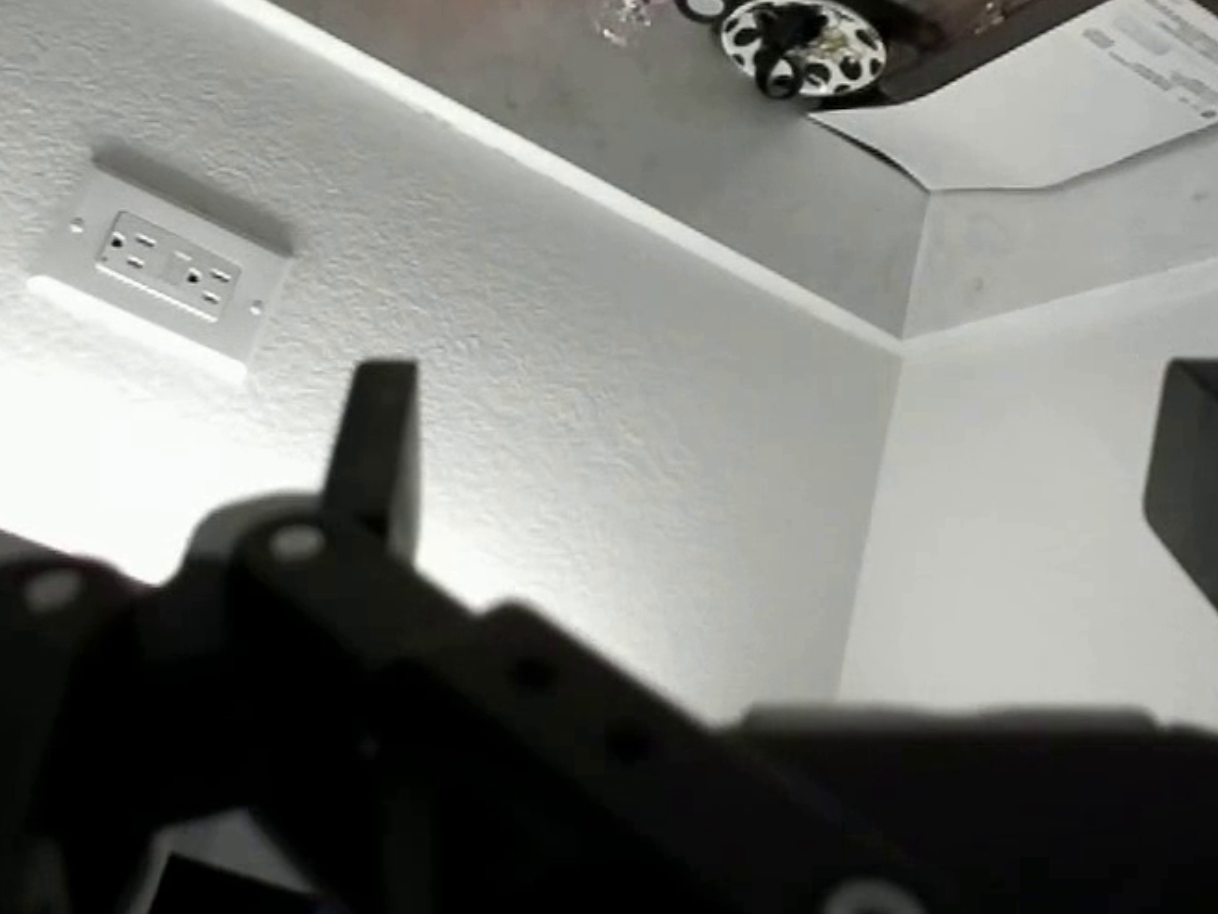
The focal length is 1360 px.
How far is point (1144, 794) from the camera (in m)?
0.089
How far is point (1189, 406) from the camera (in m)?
0.151
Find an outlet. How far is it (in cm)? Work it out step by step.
Location: (156, 262)
Opposite edges: (109, 237), (233, 296)
Size in pixels = sqrt((233 - 109)**2 + (296 - 237)**2) = 137 px
Actual size ~ 6.8 cm
Distance = focal length * actual size / size in pixels = 1360 * 6.8 / 137 = 67.5 cm
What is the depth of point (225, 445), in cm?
68.3
